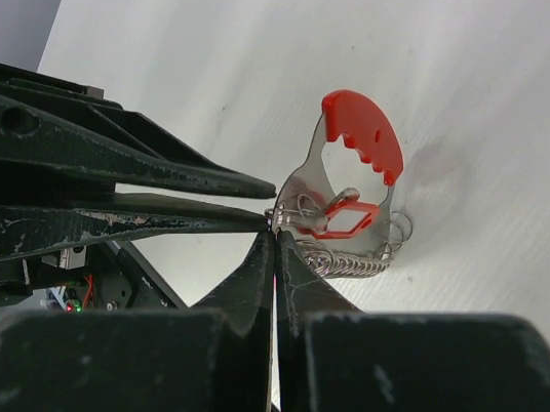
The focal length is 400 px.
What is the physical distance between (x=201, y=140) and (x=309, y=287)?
0.304 metres

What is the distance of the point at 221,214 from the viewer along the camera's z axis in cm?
14.1

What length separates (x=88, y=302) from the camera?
1.493 feet

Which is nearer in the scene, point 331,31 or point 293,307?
point 293,307

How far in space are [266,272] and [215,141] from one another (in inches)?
10.90

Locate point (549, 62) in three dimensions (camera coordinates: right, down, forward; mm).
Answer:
(158, -83, 223)

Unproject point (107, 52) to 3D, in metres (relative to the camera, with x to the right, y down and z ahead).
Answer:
(-0.196, -0.180, 0.463)

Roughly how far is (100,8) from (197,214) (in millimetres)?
455

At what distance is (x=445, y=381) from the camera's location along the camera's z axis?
30mm

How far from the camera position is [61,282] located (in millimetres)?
427

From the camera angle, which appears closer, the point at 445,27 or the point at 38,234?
the point at 38,234

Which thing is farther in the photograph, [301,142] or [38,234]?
[301,142]

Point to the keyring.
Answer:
(361, 135)

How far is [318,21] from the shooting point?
30.8cm

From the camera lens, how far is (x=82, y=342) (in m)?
0.033

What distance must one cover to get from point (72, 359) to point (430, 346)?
2.8cm

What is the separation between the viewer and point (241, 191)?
135 millimetres

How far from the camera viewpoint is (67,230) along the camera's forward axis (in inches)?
4.76
